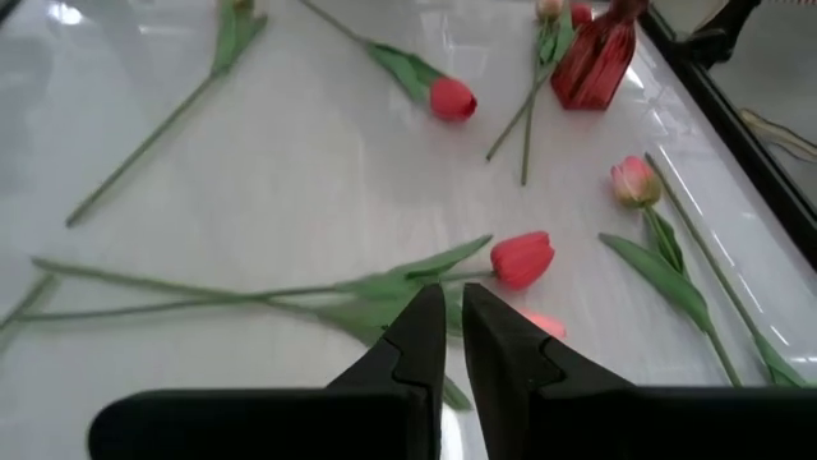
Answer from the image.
Would a coin placed midway between the stem near (83, 208) and the red tulip near (524, 253) be on the right of the red tulip near (524, 253) in the photo?
A) yes
B) no
B)

If the stem near (83, 208) were pushed directly away from the red tulip near (524, 253), would it move to the left or right in the image?
A) right
B) left
B)

